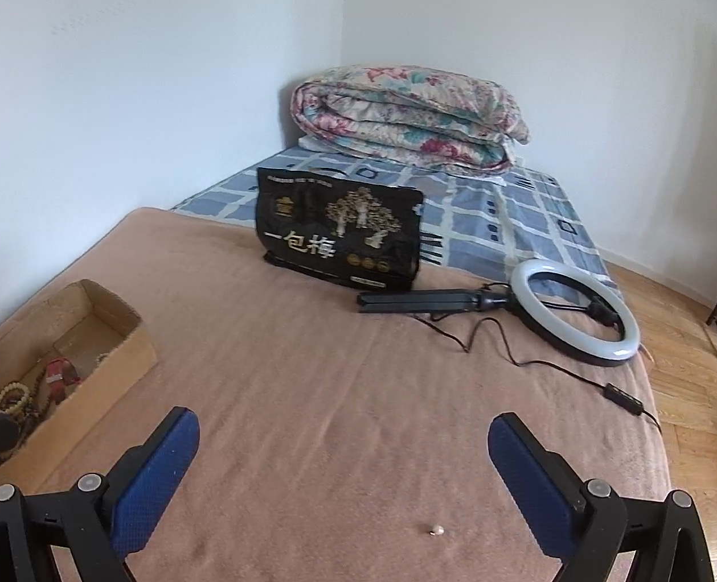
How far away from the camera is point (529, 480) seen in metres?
0.077

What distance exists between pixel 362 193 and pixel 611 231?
1.525m

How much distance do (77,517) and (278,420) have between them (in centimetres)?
28.0

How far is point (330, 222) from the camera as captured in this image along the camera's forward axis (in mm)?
457

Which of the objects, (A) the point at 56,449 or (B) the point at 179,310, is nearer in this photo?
(A) the point at 56,449

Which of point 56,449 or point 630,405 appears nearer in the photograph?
point 56,449

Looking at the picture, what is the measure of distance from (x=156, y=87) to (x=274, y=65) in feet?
1.594

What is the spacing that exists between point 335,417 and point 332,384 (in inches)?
1.58

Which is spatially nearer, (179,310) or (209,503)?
(209,503)

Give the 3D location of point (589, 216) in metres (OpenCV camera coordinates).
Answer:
(1.077, -0.357, 1.351)

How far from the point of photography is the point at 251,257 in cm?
53.8

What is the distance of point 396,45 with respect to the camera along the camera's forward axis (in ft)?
4.021

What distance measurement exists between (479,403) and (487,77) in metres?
1.379

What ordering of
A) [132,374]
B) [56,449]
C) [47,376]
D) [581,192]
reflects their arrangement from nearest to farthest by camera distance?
1. [56,449]
2. [47,376]
3. [132,374]
4. [581,192]

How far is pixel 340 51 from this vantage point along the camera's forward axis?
1299 mm

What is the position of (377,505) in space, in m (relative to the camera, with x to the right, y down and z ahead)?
(0.018, 0.178, 0.253)

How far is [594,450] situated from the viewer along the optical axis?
0.970 feet

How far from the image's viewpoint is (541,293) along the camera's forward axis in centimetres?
53.6

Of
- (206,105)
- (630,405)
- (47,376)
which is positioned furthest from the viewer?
(206,105)

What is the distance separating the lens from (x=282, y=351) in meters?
0.386

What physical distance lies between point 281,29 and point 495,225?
88.7 cm

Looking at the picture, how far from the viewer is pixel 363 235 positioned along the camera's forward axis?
447mm

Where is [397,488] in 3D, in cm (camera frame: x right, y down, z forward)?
(3.6, 17.0, 26.7)
